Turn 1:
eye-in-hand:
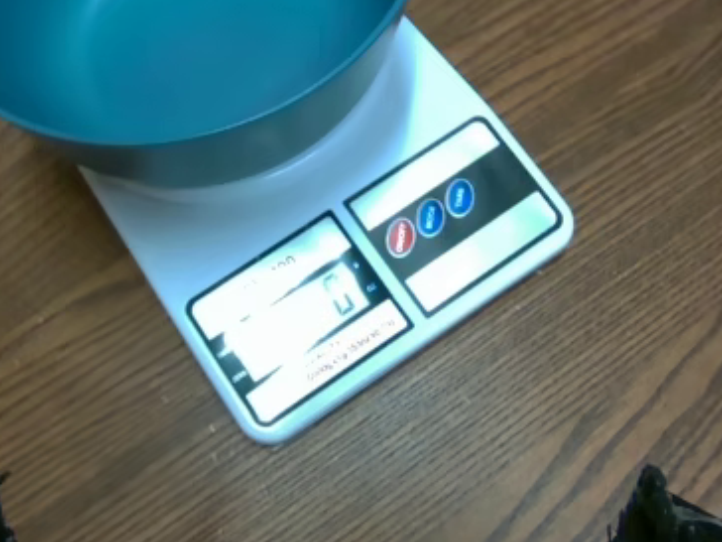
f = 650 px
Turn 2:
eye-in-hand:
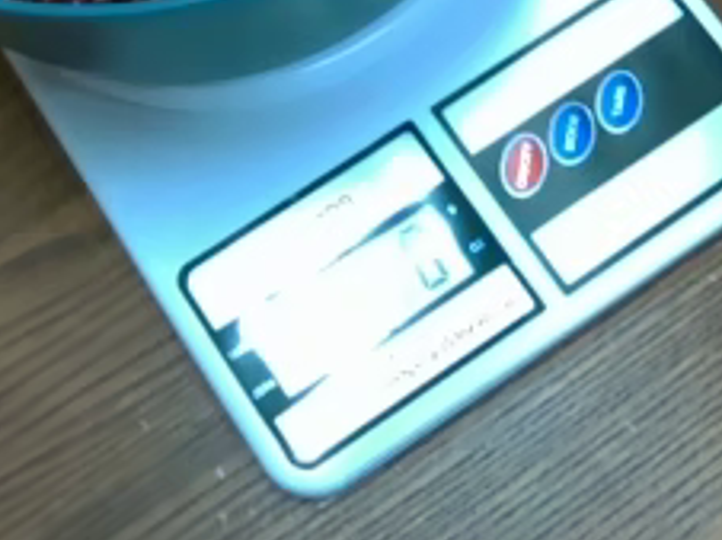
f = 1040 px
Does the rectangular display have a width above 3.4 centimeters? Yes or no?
yes
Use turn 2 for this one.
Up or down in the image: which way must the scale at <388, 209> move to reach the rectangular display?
down
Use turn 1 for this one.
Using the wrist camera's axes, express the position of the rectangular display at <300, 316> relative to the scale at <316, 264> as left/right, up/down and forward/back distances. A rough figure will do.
1 centimeter to the left / 2 centimeters down / 0 centimeters back
